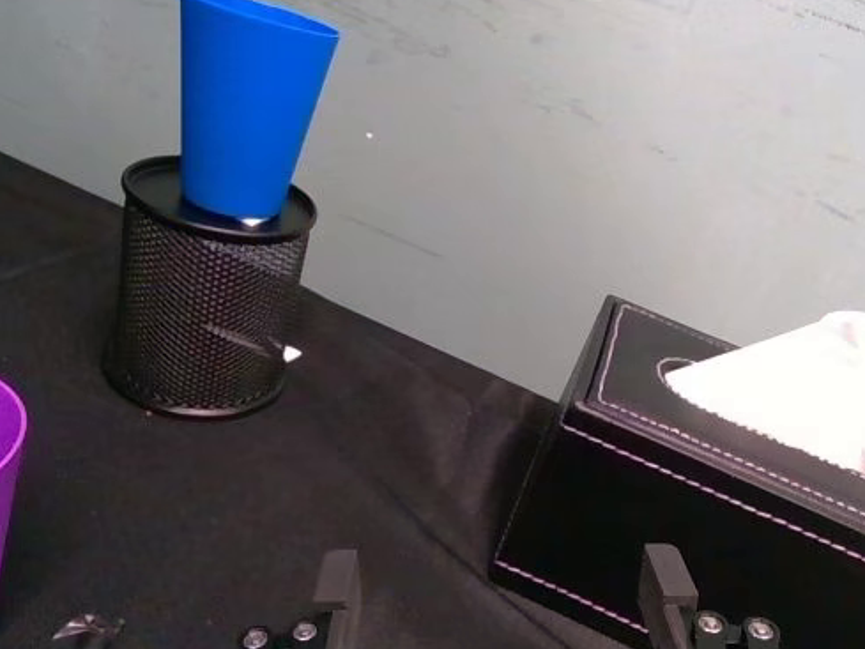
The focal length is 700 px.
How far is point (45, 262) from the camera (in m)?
0.40
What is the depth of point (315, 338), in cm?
41.7
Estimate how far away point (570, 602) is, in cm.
28.7
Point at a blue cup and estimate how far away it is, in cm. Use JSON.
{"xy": [257, 59], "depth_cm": 25.8}
